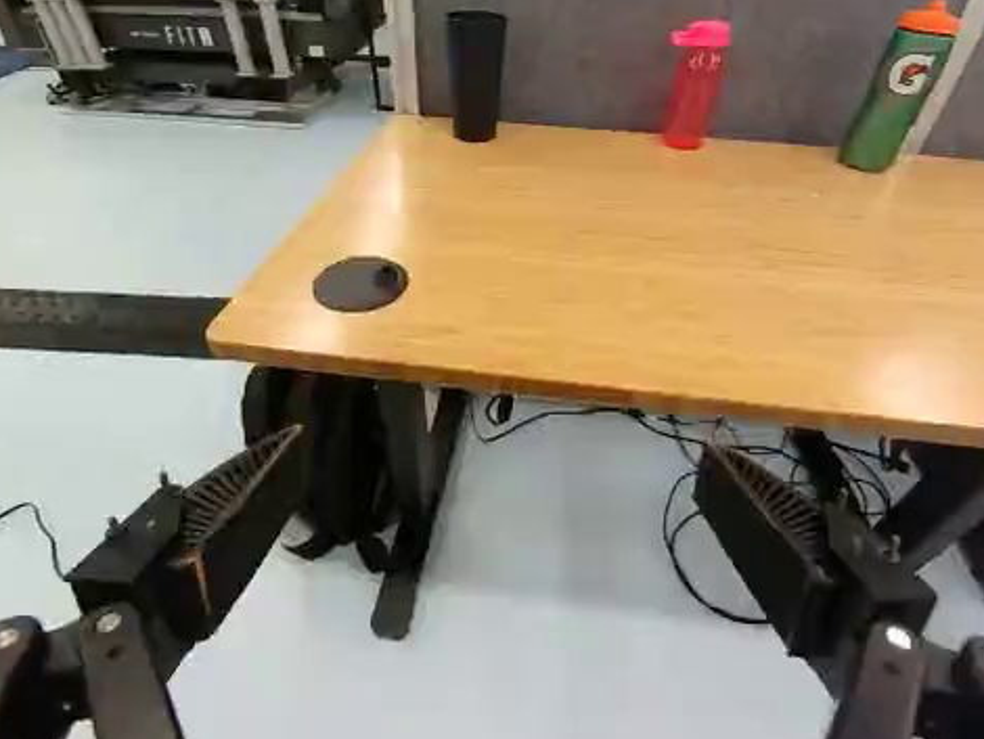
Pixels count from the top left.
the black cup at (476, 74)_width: 75mm
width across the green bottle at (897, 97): 72mm
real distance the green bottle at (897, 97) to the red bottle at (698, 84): 262mm
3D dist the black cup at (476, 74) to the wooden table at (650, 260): 380mm
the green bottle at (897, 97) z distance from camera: 668mm
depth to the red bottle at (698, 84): 720mm
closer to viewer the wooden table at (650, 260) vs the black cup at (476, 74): The wooden table
